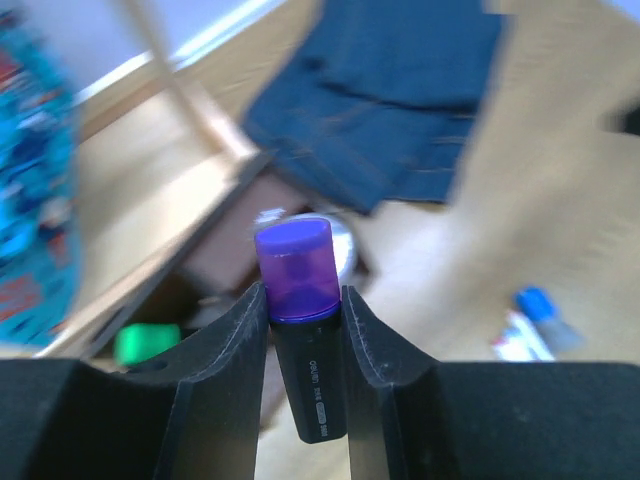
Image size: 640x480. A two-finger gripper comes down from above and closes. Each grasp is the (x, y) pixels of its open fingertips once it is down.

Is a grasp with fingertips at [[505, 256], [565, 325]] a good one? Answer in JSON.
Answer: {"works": false, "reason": "finger_hits_object"}

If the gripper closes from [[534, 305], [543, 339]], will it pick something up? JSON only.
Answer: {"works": false, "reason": "too_narrow"}

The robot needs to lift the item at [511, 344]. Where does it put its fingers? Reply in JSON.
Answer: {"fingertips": [[525, 281], [554, 365]]}

